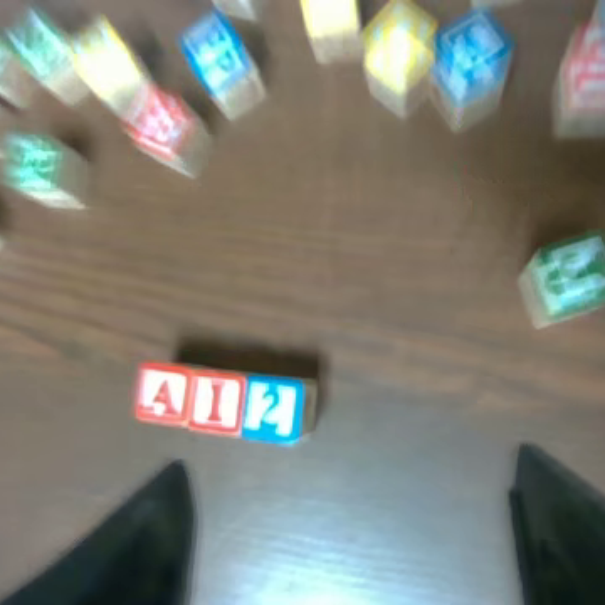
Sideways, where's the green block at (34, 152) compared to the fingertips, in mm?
184 mm left.
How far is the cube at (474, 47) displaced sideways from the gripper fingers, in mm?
68 mm right.
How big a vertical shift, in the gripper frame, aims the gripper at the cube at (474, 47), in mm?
73 mm up.
